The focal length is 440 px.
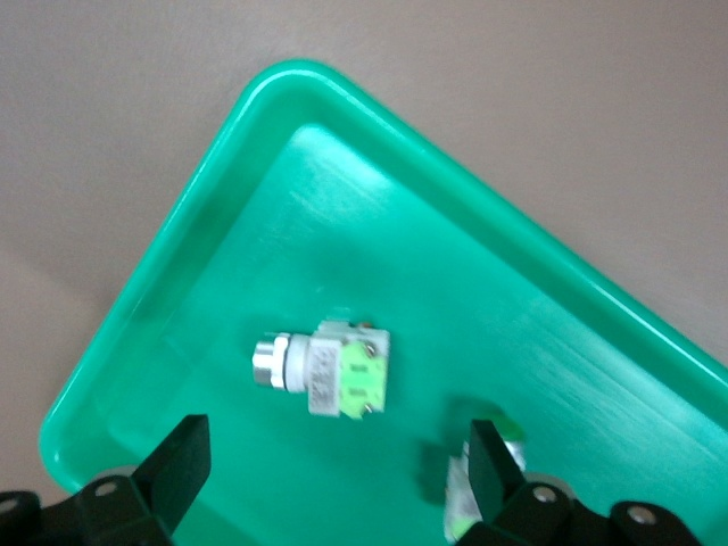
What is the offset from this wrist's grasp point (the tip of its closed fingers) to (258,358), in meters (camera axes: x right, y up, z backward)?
(-0.041, 0.024, -0.042)

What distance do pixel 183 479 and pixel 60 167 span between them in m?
0.180

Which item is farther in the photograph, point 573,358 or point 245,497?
point 245,497

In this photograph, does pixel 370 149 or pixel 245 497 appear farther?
pixel 245 497

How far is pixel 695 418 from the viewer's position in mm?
216

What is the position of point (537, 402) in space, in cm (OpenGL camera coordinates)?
(8.6, -6.3, -22.2)

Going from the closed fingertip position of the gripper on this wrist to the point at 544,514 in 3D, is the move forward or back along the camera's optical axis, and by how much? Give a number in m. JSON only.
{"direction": "back", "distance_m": 0.067}

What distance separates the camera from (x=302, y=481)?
0.243m

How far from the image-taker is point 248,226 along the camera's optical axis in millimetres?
218

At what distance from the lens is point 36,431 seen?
0.830 feet

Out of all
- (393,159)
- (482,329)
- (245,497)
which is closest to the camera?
(393,159)

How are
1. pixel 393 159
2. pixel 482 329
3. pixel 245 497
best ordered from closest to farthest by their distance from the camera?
pixel 393 159 < pixel 482 329 < pixel 245 497

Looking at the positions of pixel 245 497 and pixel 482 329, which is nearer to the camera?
pixel 482 329

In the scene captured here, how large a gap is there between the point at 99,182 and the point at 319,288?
124 millimetres

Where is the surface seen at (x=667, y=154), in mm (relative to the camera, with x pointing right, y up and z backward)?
(134, 56, -196)

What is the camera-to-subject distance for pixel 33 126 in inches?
8.64

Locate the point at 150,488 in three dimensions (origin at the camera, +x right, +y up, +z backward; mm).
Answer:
(-56, -54, -113)

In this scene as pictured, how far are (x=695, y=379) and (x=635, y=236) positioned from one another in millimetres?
69

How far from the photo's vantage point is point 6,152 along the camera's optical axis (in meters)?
0.223

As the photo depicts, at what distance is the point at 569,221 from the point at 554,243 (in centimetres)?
3.1

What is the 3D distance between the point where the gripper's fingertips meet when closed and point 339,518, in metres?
0.109

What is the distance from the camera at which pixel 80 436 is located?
0.237 m

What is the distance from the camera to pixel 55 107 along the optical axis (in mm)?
217

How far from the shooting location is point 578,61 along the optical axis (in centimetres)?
19.2

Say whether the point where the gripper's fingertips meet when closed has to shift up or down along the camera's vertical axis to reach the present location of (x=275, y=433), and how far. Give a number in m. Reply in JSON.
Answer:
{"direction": "down", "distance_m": 0.023}

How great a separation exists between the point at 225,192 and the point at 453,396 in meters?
0.150

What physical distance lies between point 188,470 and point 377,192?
0.138 m
